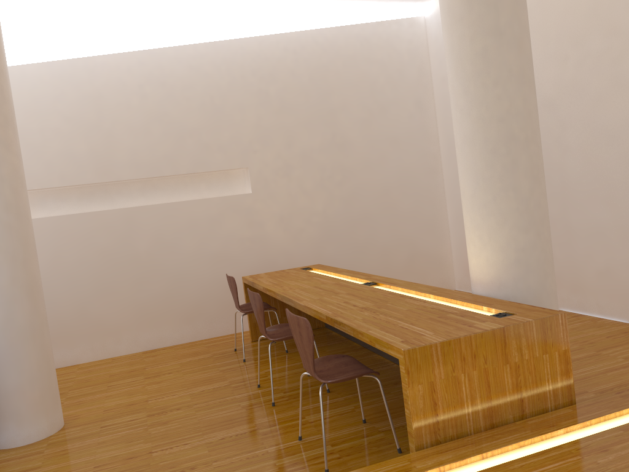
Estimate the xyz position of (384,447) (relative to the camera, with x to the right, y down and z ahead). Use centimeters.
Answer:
(33, 100, 258)

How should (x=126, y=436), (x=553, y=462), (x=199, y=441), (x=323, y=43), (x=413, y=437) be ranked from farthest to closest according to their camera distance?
(x=323, y=43)
(x=126, y=436)
(x=199, y=441)
(x=413, y=437)
(x=553, y=462)

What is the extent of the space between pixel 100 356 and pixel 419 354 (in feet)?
13.0

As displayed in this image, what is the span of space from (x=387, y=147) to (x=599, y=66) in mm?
2380

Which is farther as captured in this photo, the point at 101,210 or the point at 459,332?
the point at 101,210

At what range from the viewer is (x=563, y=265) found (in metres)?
4.65

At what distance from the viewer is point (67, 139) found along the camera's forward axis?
499 centimetres

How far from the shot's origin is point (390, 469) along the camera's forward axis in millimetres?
1908

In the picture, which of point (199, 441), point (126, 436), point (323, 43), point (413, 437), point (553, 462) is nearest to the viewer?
point (553, 462)

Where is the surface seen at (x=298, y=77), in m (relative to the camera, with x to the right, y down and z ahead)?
(-0.16, -1.65, 5.67)

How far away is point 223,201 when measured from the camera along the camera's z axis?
5.44 m

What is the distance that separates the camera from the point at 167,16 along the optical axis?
5368mm

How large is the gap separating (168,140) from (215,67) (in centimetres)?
87

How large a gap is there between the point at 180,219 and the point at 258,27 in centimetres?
215

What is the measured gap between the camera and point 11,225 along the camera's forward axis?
10.5 ft

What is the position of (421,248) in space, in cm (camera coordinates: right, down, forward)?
(120, 14, 615)

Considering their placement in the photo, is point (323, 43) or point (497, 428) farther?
point (323, 43)

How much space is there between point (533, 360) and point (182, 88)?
4.25 metres

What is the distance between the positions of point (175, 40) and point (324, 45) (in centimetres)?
153

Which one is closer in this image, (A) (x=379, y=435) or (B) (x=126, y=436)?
(A) (x=379, y=435)

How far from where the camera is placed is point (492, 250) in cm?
275

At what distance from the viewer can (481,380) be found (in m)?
2.12

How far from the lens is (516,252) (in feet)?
8.88
